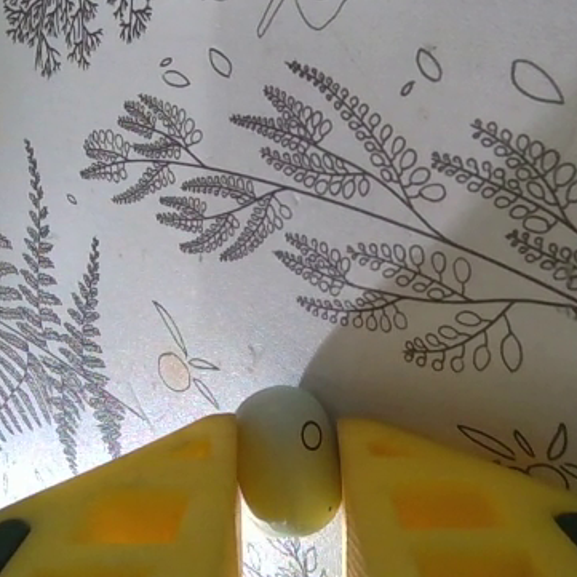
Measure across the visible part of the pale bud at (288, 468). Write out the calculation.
Real size ≈ 2.1 cm
Endpoints: (283, 385), (293, 535)
Apparent size = √((293 − 283)² + (535 − 385)²) = 150 px
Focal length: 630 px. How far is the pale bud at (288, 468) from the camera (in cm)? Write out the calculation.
Distance = focal length × real size ÷ apparent size = 630 × 2.1 ÷ 150 = 8.8 cm
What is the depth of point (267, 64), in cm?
9.3
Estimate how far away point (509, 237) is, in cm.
7.6
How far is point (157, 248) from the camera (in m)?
0.115
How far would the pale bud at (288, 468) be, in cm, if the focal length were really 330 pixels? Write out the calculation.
Distance = focal length × real size ÷ apparent size = 330 × 2.1 ÷ 150 = 4.6 cm
